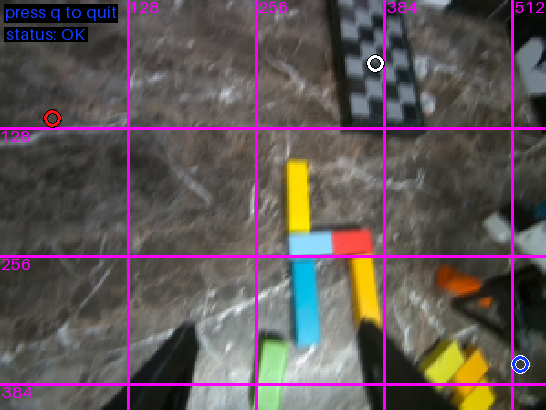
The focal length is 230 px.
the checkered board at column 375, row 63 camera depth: 0.37 m
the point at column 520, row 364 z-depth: 0.37 m
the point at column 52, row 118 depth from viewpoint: 0.26 m
